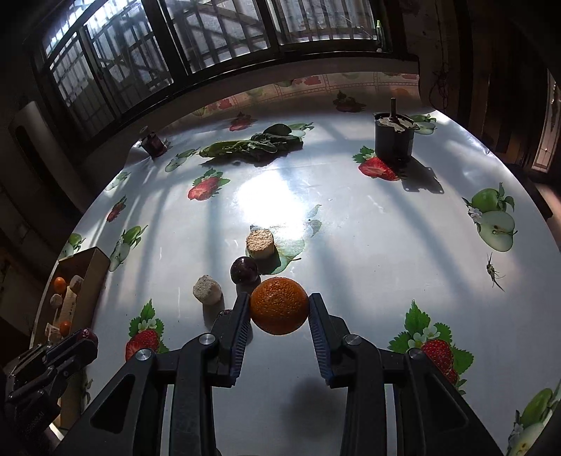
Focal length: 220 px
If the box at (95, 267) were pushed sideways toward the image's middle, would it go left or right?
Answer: Right.
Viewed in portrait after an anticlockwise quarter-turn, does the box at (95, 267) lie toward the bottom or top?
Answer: Bottom.
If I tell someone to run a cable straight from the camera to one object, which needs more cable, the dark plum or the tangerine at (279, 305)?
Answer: The dark plum.
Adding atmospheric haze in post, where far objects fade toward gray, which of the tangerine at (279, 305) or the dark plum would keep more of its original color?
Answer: The tangerine.
